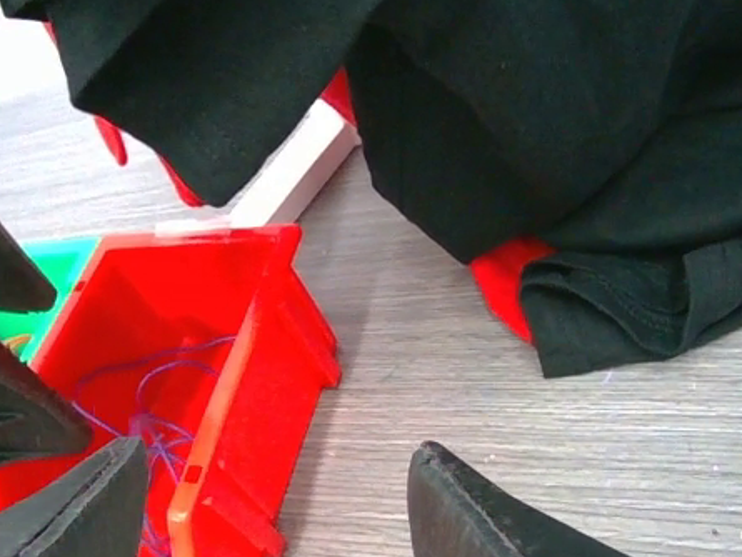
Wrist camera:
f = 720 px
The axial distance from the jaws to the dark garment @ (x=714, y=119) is 184 mm.
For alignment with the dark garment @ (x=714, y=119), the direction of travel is right.
